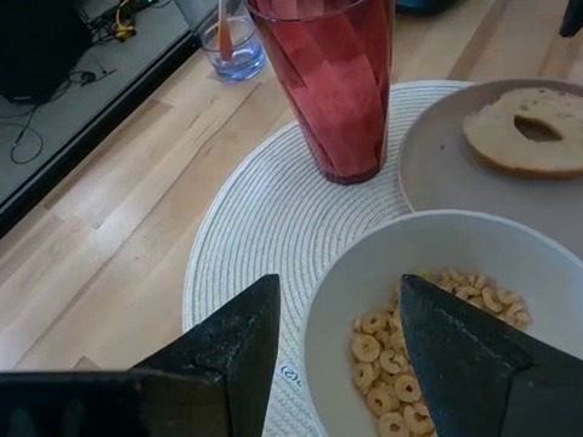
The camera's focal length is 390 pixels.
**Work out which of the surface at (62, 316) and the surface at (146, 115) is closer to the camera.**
the surface at (62, 316)

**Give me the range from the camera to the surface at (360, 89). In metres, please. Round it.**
0.25 metres

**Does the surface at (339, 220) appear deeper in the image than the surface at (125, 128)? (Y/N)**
N

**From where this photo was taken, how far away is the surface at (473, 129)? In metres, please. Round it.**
0.31 metres

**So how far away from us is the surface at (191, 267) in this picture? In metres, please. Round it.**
0.33 metres

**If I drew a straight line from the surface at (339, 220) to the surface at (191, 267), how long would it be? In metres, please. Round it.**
0.13 metres

